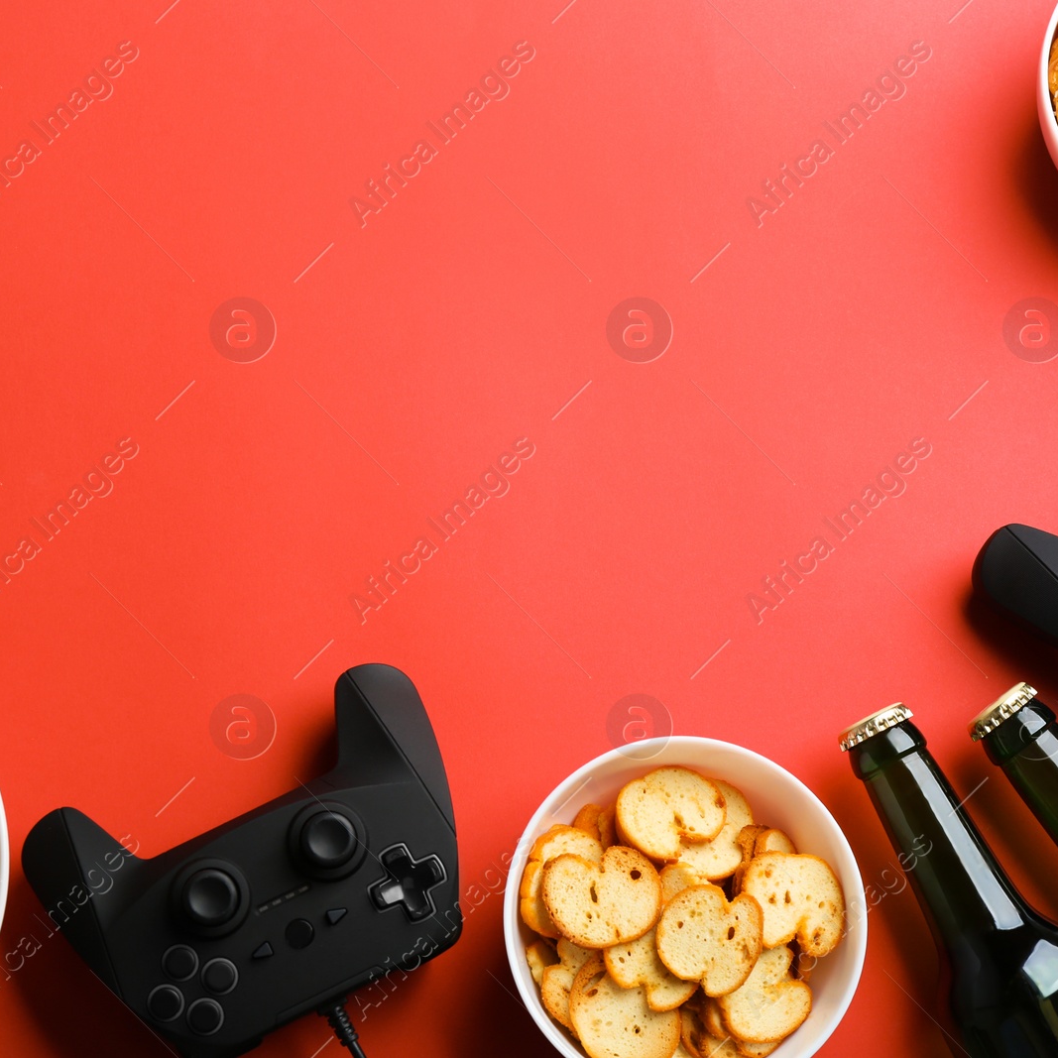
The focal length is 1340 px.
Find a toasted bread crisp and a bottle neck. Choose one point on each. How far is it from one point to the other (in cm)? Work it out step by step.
Toasted bread crisp: at (602, 896), depth ≈ 49.3 cm
Bottle neck: at (937, 840), depth ≈ 51.1 cm
Gap across the image ≈ 13.1 cm
Depth gap = 51.1 - 49.3 = 1.8 cm
Total distance = √(gap across the image² + depth gap²) = √(13.1² + 1.8²) = 13.2 cm
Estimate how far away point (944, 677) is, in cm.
56.8
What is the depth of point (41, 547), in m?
0.559
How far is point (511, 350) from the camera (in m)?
0.582
